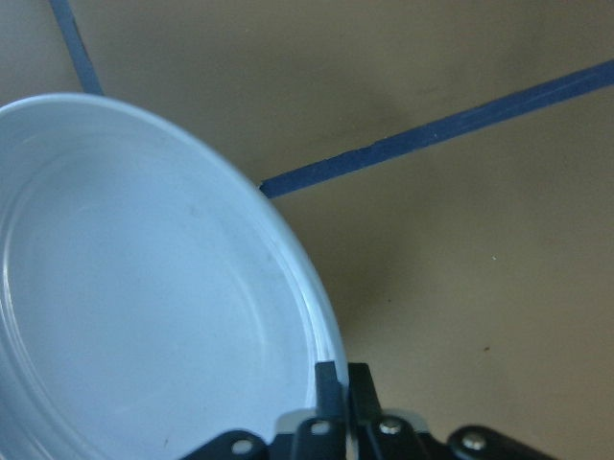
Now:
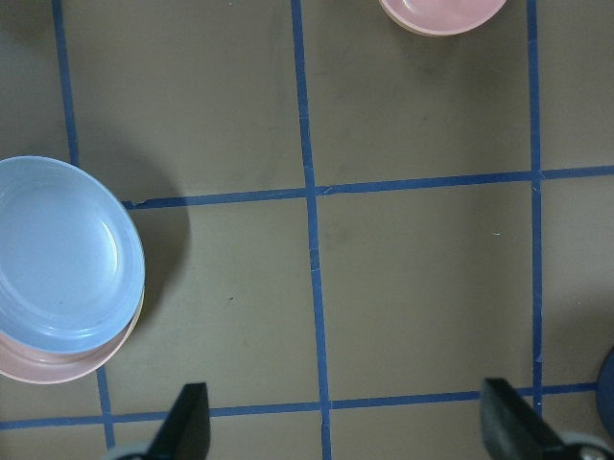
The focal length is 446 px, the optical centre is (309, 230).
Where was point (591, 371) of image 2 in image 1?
out of view
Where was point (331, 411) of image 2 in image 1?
out of view
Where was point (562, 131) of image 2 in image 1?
out of view
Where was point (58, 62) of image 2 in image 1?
out of view
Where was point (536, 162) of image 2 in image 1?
out of view
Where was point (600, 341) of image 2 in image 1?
out of view
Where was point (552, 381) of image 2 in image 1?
out of view
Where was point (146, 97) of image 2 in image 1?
out of view
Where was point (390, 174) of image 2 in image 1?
out of view
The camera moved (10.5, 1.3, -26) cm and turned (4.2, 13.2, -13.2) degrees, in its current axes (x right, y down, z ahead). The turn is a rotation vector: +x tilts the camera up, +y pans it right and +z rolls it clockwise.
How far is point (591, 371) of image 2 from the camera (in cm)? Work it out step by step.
In image 1: out of view, so can't triangulate
Estimated depth ~ 49.4 cm
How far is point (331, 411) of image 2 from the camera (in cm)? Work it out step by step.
In image 1: out of view, so can't triangulate
Estimated depth ~ 50.0 cm
